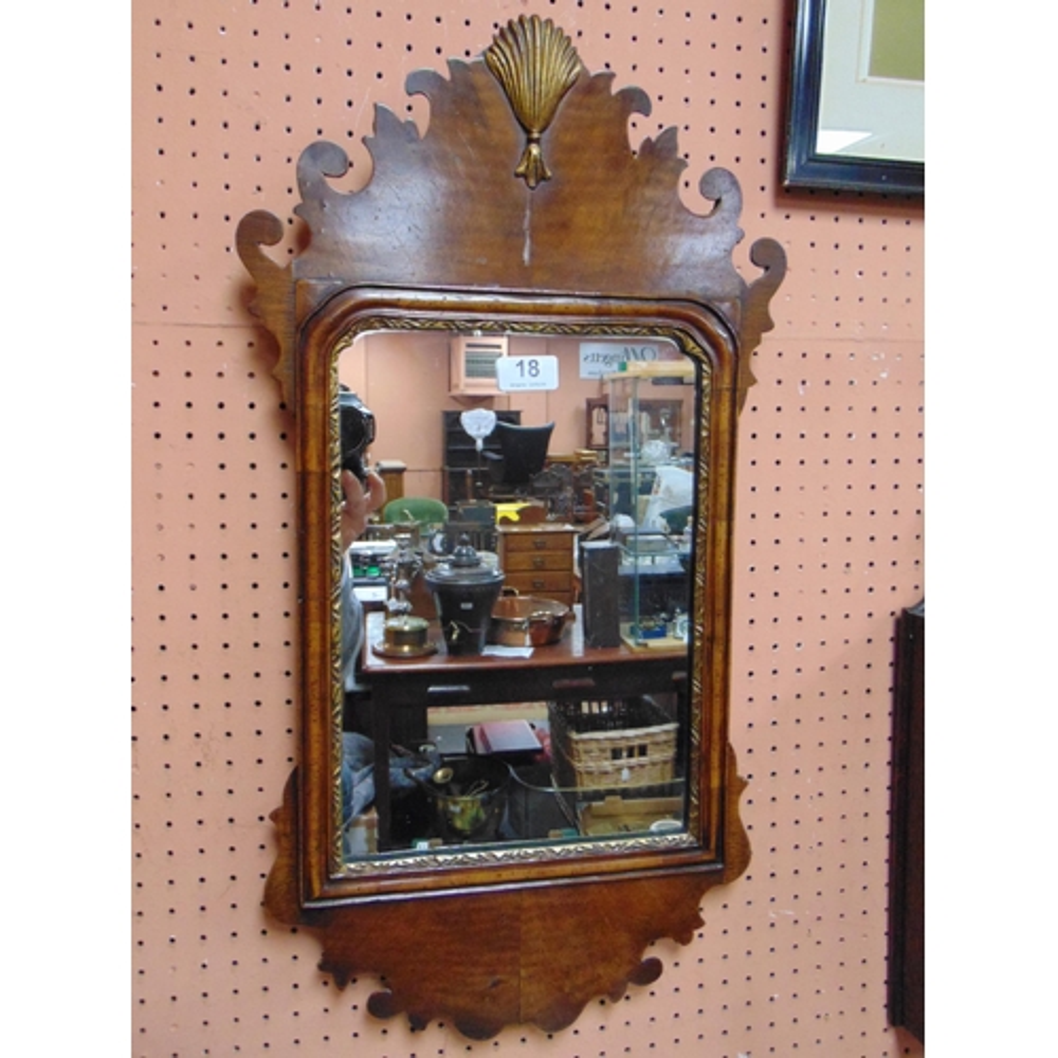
**Question:** What is the longest measurement of the gilded shell carving in meters? Just the number.
**Answer:** 0.133

**Question:** How long is it, the carved wooden mirror frame at (508, 263) in meters? Just the number.
**Answer:** 0.811

